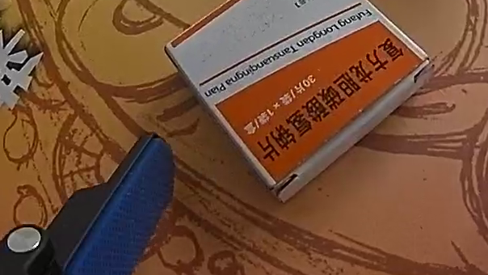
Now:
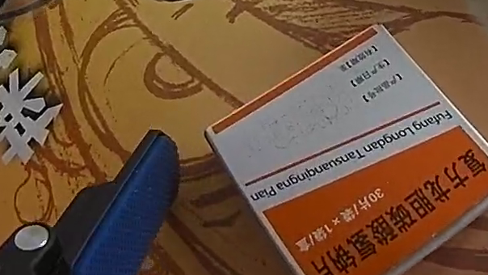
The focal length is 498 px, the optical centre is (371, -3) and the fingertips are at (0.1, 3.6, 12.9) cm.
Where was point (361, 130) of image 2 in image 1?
[293, 30]
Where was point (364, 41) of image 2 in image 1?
out of view
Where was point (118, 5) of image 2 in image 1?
out of view
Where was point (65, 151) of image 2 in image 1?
[47, 91]
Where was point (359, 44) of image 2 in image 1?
out of view
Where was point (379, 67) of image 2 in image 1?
out of view
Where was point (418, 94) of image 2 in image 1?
out of view
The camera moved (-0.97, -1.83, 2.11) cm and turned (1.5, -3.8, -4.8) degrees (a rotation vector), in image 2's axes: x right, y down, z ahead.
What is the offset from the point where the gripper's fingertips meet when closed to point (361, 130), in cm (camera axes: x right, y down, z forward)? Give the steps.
In image 1: (293, 30)
Lens distortion: small
Without the rotation = (293, 30) rotated by (-1.5, 3.8, 4.8) degrees = (323, 38)
Disparity in y = 38 - 130 = -92 px
Pixels from centre = 38 - (-3) = 41 px
Depth = (focal length * move down - pixels from centre * move ahead) / disparity = (498 * (-1.83) - 41 * 2.11) / (-92) = (-911.34 - 86.51) / (-92) = -997.85 / (-92) = 10.8 cm
Right of the camera = (x - centre x) * depth / focal length = (361 - 371) * 10.8 / 498 = -0.2 cm
Down from the camera = (y - centre y) * depth / focal length = (130 - (-3)) * 10.8 / 498 = 2.9 cm
Offset = (right, down, depth) - fingertips = (-0.2, 2.9, 10.8) - (0.1, 3.6, 12.9) = (-0.3, -0.7, -2.1) cm
Between the fingers? maybe
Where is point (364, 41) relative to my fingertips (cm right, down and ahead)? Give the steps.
In image 1: out of view, so can't triangulate
Depth: about 11.9 cm
Right of the camera = (x - centre x) * depth / focal length = (364 - 371) * 11.9 / 498 = -0.2 cm
Down from the camera = (y - centre y) * depth / focal length = (41 - (-3)) * 11.9 / 498 = 1.1 cm
Offset = (right, down, depth) - fingertips = (-0.2, 1.1, 11.9) - (0.1, 3.6, 12.9) = (-0.3, -2.5, -1.0) cm
Between the fingers? no
